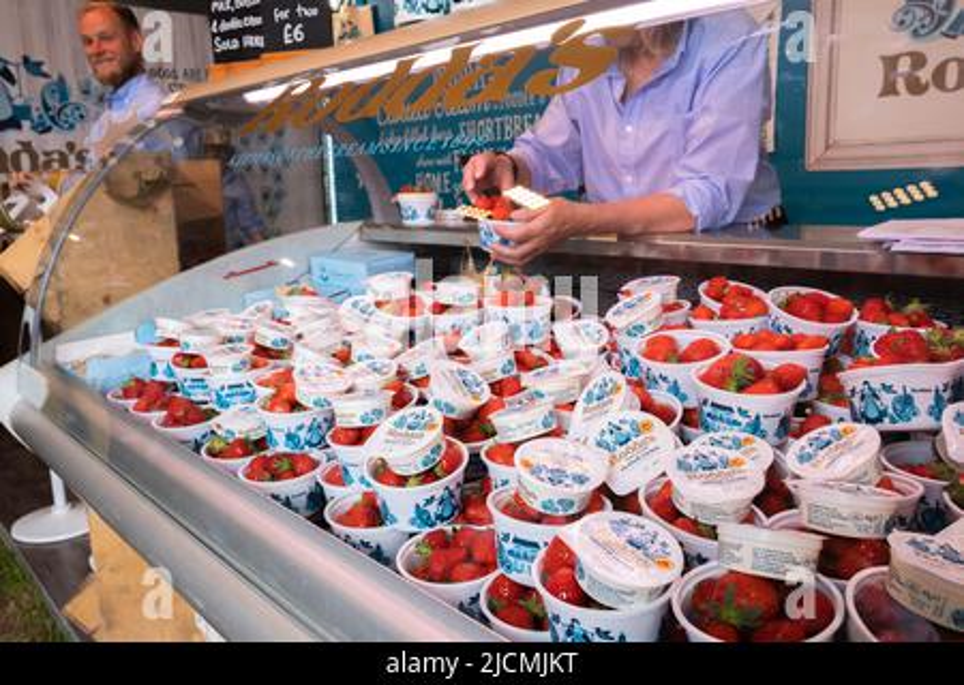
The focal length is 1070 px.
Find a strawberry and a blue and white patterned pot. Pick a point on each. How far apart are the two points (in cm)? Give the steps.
Strawberry: pixel (744, 600), depth ~ 62.3 cm
Blue and white patterned pot: pixel (600, 617), depth ~ 63.2 cm
Gap in the image plane ~ 8.3 cm
Depth gap = 63.2 - 62.3 = 0.9 cm
Distance = sqrt(gap in the image plane**2 + depth gap**2) = sqrt(8.3**2 + 0.9**2) = 8.3 cm
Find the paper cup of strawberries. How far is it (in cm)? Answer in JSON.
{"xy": [755, 606], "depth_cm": 61.9}
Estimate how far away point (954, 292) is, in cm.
85.0
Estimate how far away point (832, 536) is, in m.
0.665
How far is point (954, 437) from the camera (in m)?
0.691
